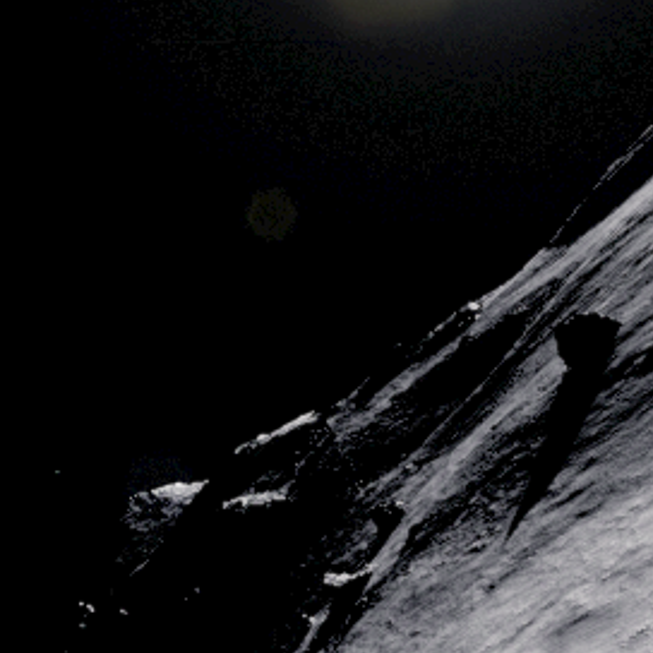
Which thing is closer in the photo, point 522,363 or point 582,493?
point 582,493

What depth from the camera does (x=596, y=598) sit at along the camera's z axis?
8.48m

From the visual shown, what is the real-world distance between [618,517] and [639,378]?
237 inches

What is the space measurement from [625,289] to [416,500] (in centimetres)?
1002

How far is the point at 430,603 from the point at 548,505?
287cm

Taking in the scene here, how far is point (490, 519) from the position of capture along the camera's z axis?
16.5 meters

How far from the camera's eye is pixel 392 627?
15.6m

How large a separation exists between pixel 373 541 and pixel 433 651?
1877 centimetres

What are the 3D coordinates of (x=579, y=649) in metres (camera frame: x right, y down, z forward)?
(2.32, 3.05, 7.61)

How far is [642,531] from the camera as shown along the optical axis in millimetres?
9359

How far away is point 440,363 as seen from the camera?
162 feet

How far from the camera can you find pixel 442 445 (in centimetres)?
3447

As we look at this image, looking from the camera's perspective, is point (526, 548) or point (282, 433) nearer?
point (526, 548)

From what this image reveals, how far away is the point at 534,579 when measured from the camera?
36.4 ft

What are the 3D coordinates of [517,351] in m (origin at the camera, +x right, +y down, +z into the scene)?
(7.68, 1.11, 33.33)

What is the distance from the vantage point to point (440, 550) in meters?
17.9

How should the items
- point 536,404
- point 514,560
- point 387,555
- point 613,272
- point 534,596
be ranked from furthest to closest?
1. point 613,272
2. point 387,555
3. point 536,404
4. point 514,560
5. point 534,596

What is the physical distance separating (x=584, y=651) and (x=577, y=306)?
23.3m

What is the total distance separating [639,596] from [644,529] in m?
1.90

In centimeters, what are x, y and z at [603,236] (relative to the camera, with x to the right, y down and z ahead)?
(1392, -457, 4197)

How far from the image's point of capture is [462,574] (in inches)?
573

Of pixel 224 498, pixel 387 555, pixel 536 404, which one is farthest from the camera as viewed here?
pixel 224 498

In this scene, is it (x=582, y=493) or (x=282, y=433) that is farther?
(x=282, y=433)
